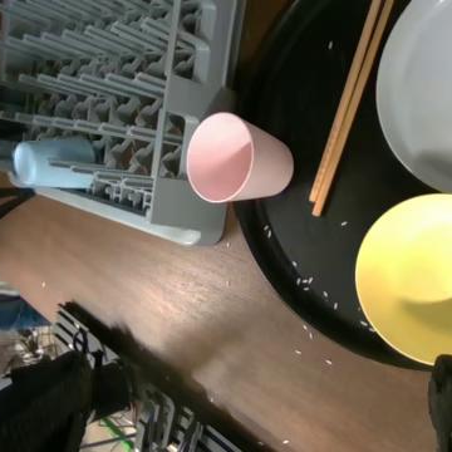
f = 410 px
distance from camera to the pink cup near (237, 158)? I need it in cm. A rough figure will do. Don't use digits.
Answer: Thirty-nine centimetres
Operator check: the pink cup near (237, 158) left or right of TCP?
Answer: Left
